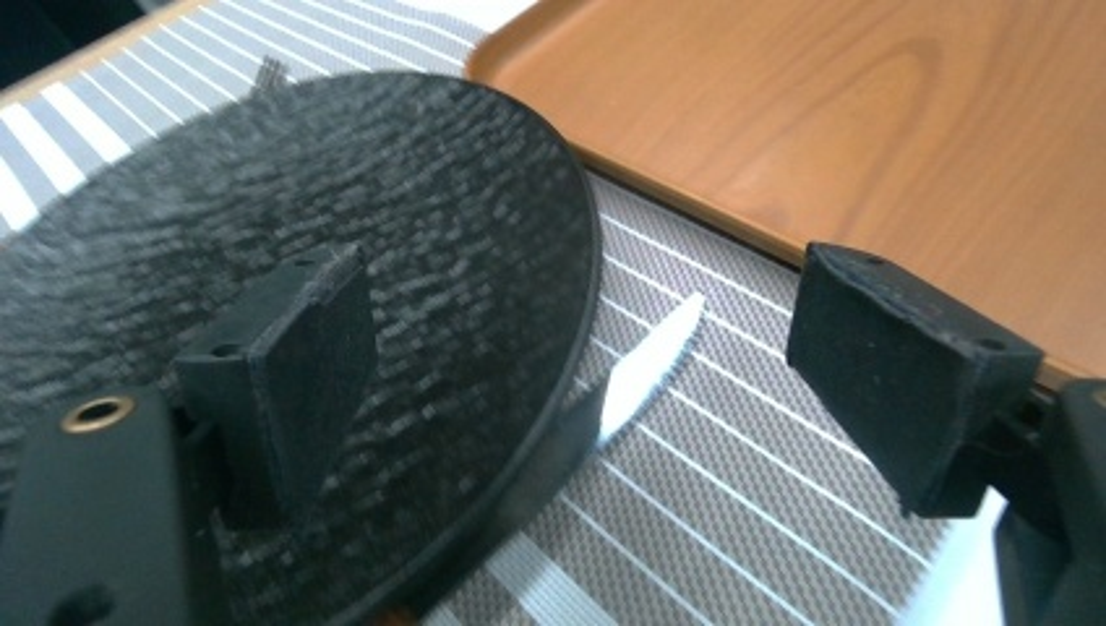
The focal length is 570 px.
**The blade at pixel [642, 369] stays where it is. Does the round black textured plate at pixel [405, 163] need to be moved left or right to reach it?
(A) left (B) right**
B

**Is the blade at pixel [642, 369] more than 30 mm in width?
(A) Yes (B) No**
B

**In the image, should the blade at pixel [642, 369] move up or down to reach the round black textured plate at pixel [405, 163]?
(A) down (B) up**
B

